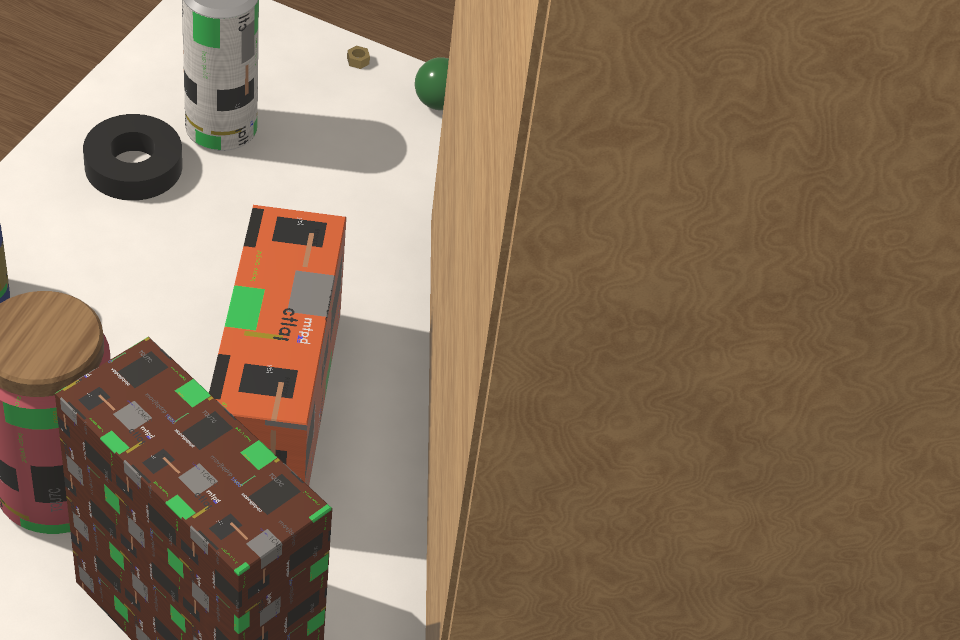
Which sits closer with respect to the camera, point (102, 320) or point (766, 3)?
point (766, 3)

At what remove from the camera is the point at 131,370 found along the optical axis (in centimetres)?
102.3

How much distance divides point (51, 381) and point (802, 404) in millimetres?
437

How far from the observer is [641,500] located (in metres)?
0.899

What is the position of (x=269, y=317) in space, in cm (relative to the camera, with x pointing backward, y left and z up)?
(-117.0, 13.0, 0.2)

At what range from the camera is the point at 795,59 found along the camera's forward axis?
2.275 feet

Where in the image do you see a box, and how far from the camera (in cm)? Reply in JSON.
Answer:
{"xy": [186, 510], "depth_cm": 96.7}

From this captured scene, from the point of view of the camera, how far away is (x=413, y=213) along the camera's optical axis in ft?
4.516

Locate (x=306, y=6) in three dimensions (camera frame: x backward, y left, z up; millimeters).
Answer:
(-2490, 227, 411)

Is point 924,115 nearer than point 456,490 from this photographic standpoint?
Yes

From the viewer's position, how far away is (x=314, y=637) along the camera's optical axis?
3.481 ft

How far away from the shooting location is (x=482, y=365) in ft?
2.743

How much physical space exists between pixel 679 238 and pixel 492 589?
265 mm

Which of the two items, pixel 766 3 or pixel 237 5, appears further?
pixel 237 5

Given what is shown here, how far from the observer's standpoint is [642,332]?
80.8cm

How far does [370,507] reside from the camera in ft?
3.944

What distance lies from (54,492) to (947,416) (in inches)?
21.30

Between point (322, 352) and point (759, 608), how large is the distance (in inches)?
13.25
